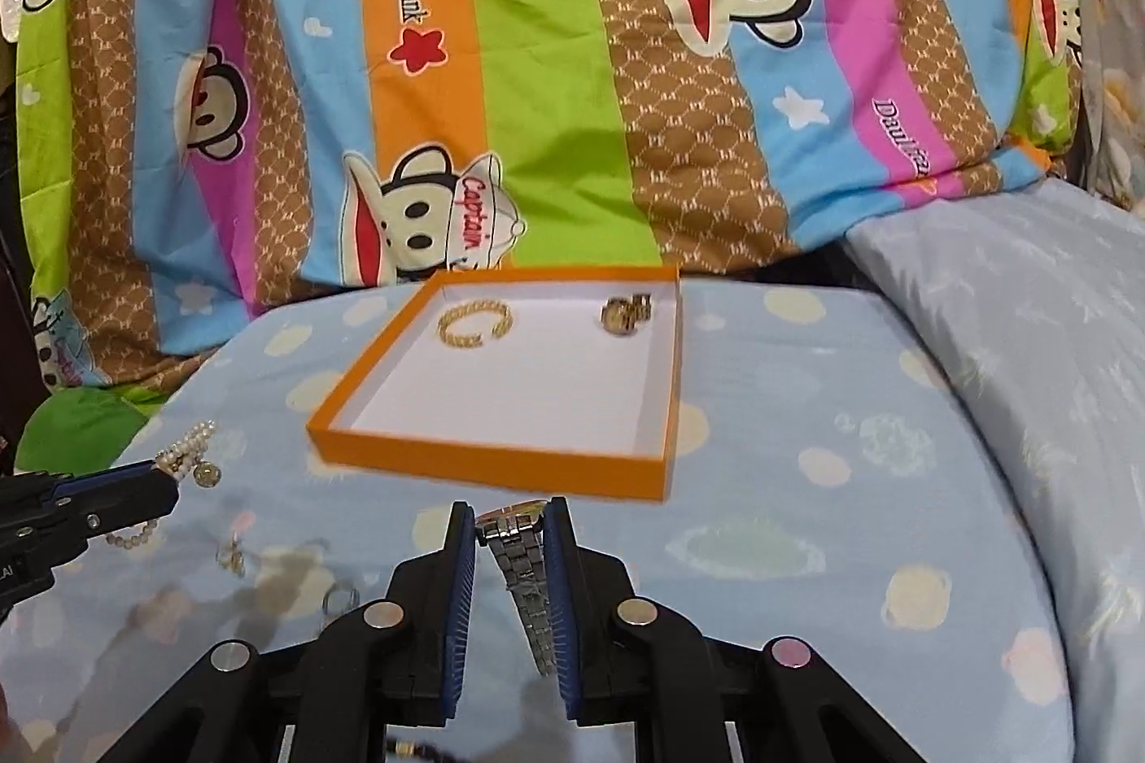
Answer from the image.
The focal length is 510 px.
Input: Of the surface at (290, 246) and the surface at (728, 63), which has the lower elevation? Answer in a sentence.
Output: The surface at (290, 246) is lower.
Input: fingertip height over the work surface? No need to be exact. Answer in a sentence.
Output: I'd estimate 90 mm.
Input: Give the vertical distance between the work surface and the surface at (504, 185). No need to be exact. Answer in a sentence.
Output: It's 63 mm up.
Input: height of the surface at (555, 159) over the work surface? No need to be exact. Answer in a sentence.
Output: It's 81 mm up.
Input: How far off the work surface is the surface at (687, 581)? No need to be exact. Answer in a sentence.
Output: Its height is 0 mm.
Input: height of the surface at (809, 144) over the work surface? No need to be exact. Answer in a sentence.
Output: Its height is 88 mm.
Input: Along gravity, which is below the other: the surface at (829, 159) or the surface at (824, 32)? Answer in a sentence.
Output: It's the surface at (829, 159).
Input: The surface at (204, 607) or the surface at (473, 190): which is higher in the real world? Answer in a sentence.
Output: The surface at (473, 190) is higher.
